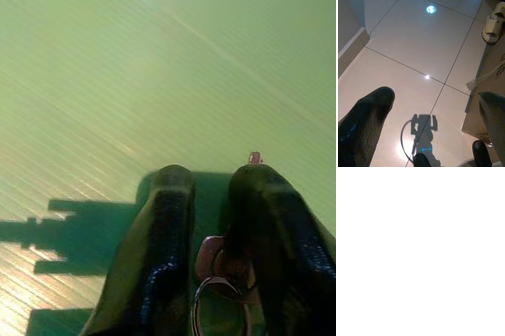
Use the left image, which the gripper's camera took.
**Question:** dist the spot at pixel (x=195, y=133) to the spot at pixel (x=268, y=63)? Answer in meters.
**Answer:** 0.050

**Question:** How far into the scene is the spot at pixel (x=145, y=253), counting from the camera? Answer in meters.
**Answer:** 0.063

**Question:** Tell me how far into the scene the flat green ribbed-plastic counter at (x=270, y=56) sits, measured from the camera. Answer in meters.
**Answer:** 0.136

**Question:** Less than 0.05 m between the lens and the spot at pixel (x=16, y=132)? Return a boolean.
**Answer:** False

**Question:** From this vantage point, how far off is the spot at pixel (x=97, y=25)? Answer in meters.
**Answer:** 0.126

**Question:** I'm trying to figure out if the spot at pixel (x=195, y=133) or the spot at pixel (x=252, y=186) is closer to the camera. Which?
**Answer:** spot at pixel (x=252, y=186)

**Question:** Please estimate how far the flat green ribbed-plastic counter at (x=270, y=56) lies from the spot at pixel (x=15, y=116). Answer in meters.
**Answer:** 0.108

**Question:** Range to the spot at pixel (x=15, y=116)? Answer in meters.
**Answer:** 0.112

